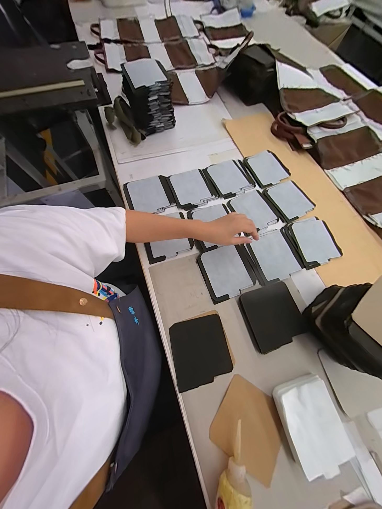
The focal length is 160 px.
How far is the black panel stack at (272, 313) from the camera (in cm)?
41.2
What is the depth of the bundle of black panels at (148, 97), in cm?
57.8
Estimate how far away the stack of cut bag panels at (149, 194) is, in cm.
52.6
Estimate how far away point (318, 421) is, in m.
0.32
